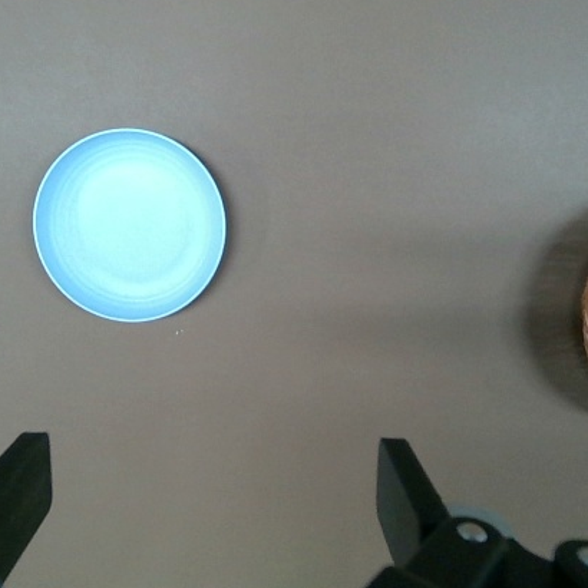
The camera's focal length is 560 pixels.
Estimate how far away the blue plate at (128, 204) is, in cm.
58.0
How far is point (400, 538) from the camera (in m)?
0.13
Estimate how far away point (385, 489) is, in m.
0.14
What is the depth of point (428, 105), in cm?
56.5
